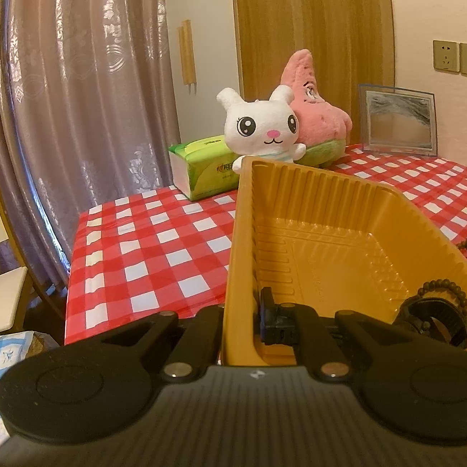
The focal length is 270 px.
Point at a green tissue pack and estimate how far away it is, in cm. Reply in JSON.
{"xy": [206, 165], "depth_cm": 42.2}
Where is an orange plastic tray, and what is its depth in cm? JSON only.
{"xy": [322, 229], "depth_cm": 32.5}
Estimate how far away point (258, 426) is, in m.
0.042
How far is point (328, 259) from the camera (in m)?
0.277
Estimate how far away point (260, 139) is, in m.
0.384
